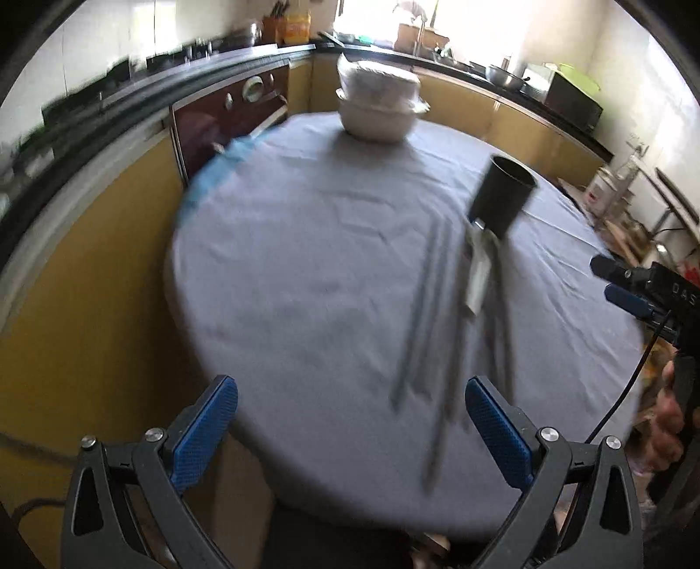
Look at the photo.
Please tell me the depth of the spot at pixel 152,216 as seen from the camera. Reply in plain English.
The z-distance from the camera to the spot at pixel 152,216 is 29.0 cm.
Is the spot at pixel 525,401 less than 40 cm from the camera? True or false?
True
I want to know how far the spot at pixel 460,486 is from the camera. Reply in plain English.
The distance from the camera to the spot at pixel 460,486 is 16.2 cm.
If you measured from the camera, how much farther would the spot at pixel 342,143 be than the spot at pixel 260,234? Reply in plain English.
The range offset of the spot at pixel 342,143 beyond the spot at pixel 260,234 is 17.5 cm.
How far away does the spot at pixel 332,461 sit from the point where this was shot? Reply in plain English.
The spot at pixel 332,461 lies at roughly 16.6 cm from the camera.
